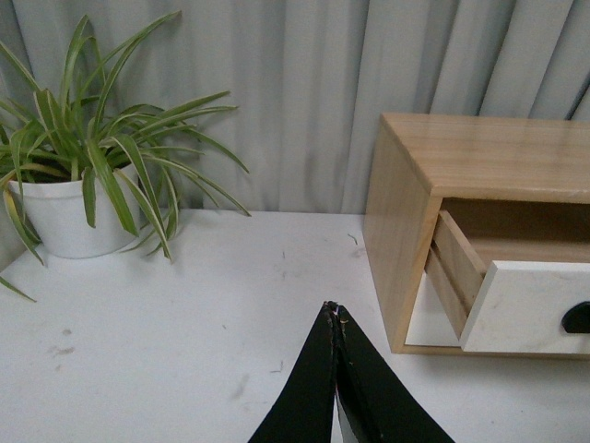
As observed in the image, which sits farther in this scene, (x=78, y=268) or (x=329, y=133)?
(x=329, y=133)

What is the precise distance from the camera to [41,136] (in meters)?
0.432

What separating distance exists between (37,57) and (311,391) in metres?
0.664

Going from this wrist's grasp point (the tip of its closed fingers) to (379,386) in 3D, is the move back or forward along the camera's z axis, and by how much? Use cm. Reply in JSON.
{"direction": "back", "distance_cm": 3.3}

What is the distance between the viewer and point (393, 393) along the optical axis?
67 mm

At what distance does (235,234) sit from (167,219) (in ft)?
0.396

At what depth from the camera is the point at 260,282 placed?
0.520m

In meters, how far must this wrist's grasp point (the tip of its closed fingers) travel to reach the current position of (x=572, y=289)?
0.218

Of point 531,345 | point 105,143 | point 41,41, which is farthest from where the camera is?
point 41,41

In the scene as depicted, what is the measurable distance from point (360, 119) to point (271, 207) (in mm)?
232

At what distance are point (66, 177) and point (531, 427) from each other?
630mm

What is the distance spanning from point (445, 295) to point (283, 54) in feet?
1.364

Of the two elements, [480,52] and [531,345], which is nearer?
[531,345]

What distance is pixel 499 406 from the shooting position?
1.208 feet

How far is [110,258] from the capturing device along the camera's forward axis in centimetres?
54.7

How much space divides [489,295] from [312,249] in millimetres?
371

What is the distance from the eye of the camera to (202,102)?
57.9 cm

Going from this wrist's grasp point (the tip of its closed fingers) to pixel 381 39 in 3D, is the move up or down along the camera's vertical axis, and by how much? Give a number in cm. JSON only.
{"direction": "up", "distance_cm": 28.4}

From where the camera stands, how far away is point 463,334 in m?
0.268

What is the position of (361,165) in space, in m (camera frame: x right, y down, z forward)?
(0.114, -0.104, 0.627)

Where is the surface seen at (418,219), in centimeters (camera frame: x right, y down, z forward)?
(11.5, -0.7, 34.2)

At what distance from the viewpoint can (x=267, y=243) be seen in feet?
1.987

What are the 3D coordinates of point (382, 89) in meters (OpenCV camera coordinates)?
(0.131, -0.207, 0.551)

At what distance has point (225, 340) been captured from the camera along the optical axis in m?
0.428

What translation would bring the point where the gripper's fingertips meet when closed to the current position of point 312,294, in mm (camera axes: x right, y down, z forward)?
(14, 71, 402)

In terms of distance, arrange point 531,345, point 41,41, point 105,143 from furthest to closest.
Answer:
point 41,41
point 105,143
point 531,345

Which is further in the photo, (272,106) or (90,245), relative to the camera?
(272,106)
